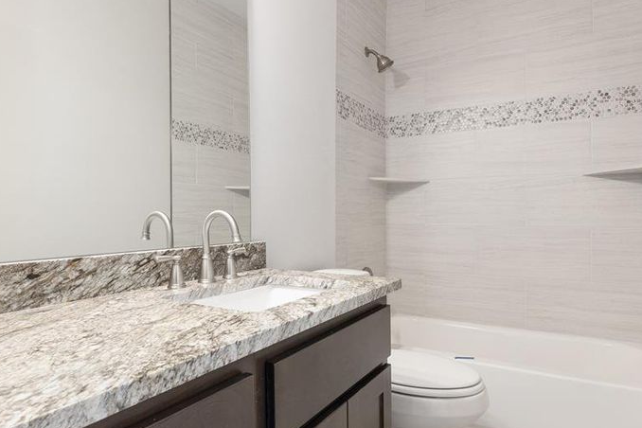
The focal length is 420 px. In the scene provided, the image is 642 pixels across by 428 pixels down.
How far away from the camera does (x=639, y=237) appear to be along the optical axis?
7.13 feet

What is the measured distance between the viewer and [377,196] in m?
2.71

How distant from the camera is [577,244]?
7.58 feet

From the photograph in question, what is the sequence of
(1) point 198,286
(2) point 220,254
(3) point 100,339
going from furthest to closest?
(2) point 220,254
(1) point 198,286
(3) point 100,339

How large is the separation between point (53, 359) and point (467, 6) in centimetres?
279

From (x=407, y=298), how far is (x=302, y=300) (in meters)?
1.87

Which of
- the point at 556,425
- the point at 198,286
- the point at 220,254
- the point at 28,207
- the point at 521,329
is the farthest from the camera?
the point at 521,329

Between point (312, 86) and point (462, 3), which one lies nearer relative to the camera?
point (312, 86)

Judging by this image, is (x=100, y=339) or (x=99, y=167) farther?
(x=99, y=167)

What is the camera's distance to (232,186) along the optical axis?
1608mm

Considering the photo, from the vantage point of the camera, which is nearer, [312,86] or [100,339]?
[100,339]

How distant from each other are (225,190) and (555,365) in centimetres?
198

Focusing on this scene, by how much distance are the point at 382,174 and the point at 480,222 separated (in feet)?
2.24

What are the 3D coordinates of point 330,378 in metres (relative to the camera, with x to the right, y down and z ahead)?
(0.02, 0.38, 0.97)

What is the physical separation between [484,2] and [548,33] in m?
0.43

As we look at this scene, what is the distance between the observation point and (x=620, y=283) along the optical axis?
2.21 m

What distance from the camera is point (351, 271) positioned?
1903mm

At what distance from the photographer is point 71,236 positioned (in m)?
1.05

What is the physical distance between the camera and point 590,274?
7.47 ft

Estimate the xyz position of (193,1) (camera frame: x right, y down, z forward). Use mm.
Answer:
(-434, -723, 1440)

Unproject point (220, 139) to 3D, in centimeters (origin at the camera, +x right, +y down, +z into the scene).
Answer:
(-37, -28, 157)

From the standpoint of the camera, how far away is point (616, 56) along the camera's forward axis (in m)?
2.22

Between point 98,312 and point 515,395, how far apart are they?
1808 millimetres
